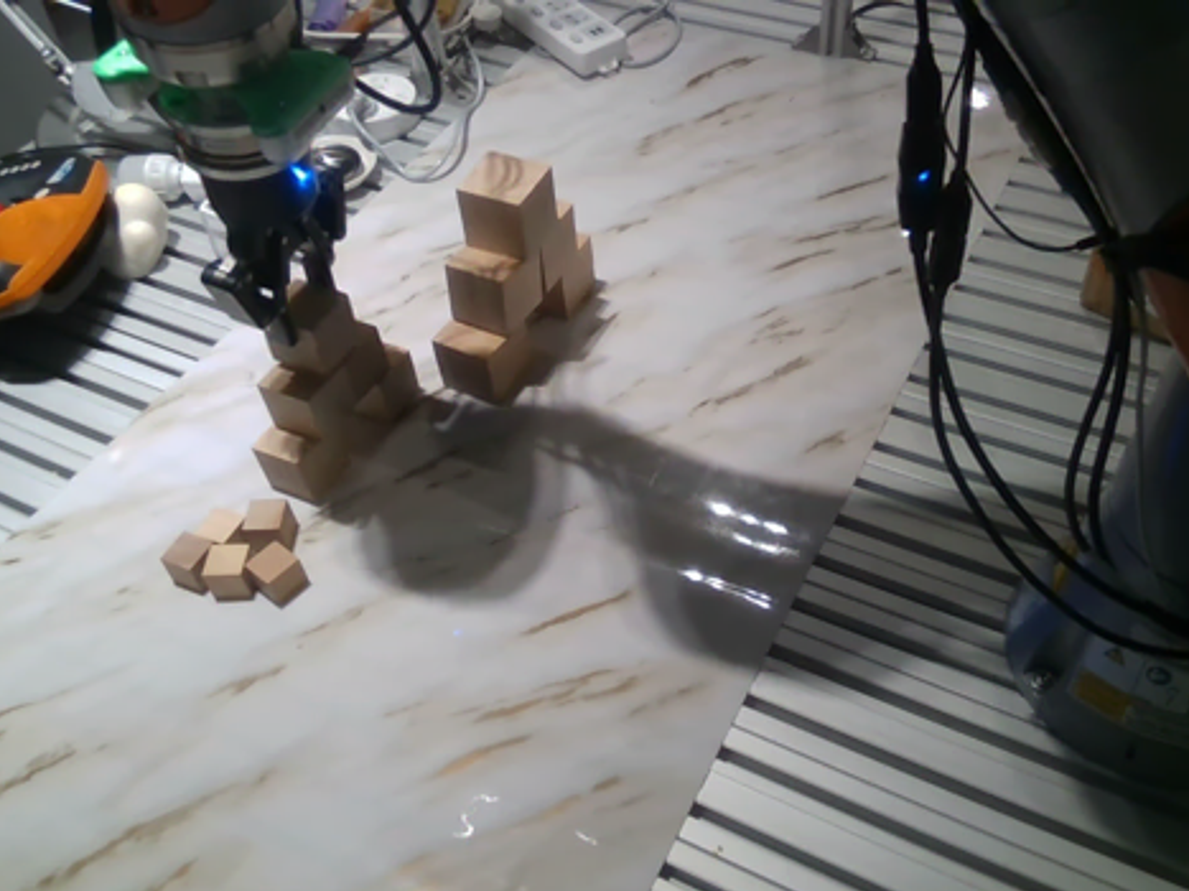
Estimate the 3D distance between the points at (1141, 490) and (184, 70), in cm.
61.0
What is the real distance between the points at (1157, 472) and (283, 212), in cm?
58.0
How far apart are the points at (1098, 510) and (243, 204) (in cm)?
58.3
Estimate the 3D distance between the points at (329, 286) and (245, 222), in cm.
13.1
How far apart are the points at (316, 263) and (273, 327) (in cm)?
6.5
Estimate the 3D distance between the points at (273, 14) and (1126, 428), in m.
0.56
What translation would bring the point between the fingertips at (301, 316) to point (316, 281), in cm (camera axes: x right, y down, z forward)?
1.1, -2.8, 0.4
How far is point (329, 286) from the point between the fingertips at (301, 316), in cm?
3.2
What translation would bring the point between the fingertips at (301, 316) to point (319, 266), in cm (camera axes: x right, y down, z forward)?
1.8, -3.8, -1.3
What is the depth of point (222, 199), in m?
0.78
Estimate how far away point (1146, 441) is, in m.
0.69
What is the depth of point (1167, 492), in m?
0.67
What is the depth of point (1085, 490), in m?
0.73
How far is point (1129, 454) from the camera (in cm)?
69.7
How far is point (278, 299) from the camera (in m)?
0.85
